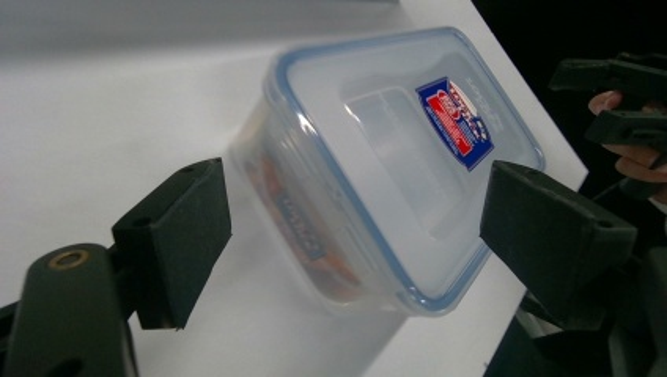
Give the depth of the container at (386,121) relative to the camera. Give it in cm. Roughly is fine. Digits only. 15
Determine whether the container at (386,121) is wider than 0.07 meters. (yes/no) Yes
